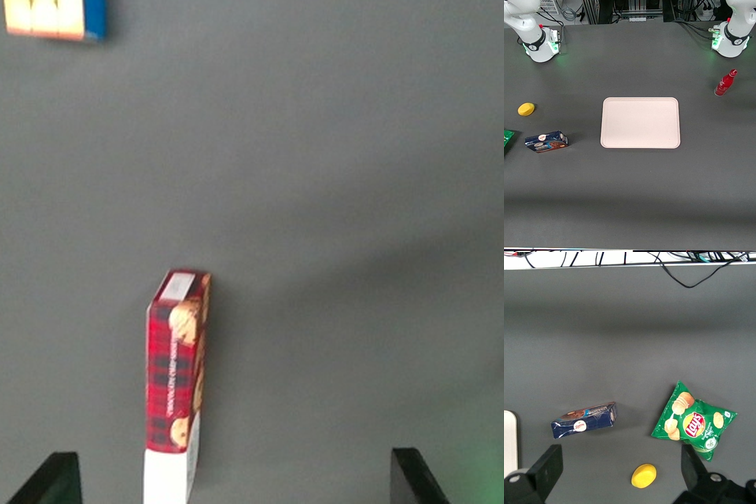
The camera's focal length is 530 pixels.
Compare the red cookie box at column 175, row 397 with the surface at column 33, row 324: which one is closer to the camera? Format: JSON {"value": "red cookie box at column 175, row 397"}
Compare the surface at column 120, row 282 with the surface at column 184, row 303: which one is closer to the camera? Format: JSON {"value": "surface at column 184, row 303"}
camera to the surface at column 29, row 49 distance pls
Measure in inches. Format: JSON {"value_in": 18.1}
Estimate the camera's range to the surface at column 415, row 217. Measure in inches. Format: JSON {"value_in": 19.4}
At what distance from the camera does the surface at column 311, row 101 appear? Measure in inches. Format: JSON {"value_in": 18.2}
